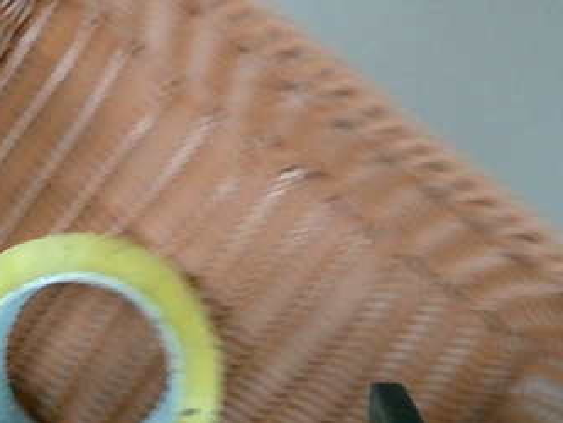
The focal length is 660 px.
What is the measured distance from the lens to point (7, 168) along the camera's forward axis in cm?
29.2

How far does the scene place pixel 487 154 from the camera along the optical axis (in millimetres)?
318

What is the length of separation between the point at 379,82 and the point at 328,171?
0.053 m

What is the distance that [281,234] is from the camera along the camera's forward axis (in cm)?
30.5

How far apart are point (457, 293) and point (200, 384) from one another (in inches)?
5.11

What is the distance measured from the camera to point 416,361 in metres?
0.314

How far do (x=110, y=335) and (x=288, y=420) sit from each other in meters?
0.091

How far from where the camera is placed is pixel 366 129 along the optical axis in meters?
0.249

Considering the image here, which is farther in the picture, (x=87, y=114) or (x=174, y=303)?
(x=87, y=114)

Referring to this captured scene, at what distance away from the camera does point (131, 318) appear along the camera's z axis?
0.303m

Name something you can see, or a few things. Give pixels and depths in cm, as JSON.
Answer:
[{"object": "reddish-brown wicker basket", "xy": [230, 212], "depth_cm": 30.3}]

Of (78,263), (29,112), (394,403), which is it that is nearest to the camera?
(394,403)

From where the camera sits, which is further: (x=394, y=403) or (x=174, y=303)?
(x=174, y=303)

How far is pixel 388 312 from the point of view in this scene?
0.311m

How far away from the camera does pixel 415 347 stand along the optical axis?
31.3cm

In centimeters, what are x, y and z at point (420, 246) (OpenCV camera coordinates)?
(6.1, 1.5, 30.1)

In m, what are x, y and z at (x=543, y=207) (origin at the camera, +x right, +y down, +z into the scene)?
(0.123, -0.002, 0.322)

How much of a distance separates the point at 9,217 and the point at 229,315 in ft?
0.366
